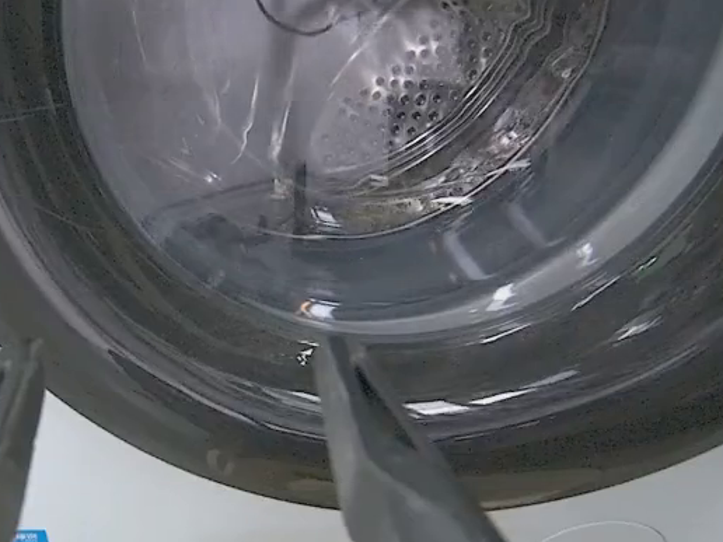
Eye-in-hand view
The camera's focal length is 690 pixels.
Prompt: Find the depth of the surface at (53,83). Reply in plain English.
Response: 0.317 meters from the camera.

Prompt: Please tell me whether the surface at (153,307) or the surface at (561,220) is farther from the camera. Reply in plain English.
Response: The surface at (561,220) is the more distant one.

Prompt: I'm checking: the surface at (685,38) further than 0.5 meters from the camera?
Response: Nope.

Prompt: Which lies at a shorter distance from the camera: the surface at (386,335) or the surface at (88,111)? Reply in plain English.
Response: Looks like the surface at (88,111).

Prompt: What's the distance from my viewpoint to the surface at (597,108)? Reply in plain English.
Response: Maybe 0.409 meters.

